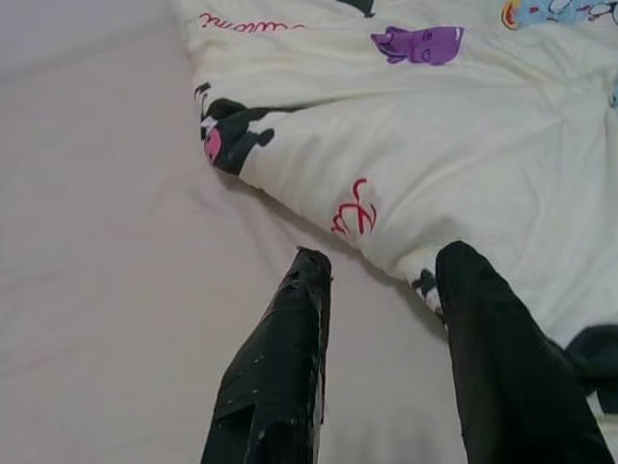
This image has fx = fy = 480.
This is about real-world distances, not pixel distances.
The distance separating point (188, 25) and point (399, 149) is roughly 44.7 cm.
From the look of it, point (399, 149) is 37.9 cm from the camera.
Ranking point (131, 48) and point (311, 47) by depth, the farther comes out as point (131, 48).
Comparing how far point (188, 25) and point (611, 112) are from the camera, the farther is point (188, 25).
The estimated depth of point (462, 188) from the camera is 34.5 cm.
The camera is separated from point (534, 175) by 33.6 cm.
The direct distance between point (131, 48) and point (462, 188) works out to 67.9 cm.
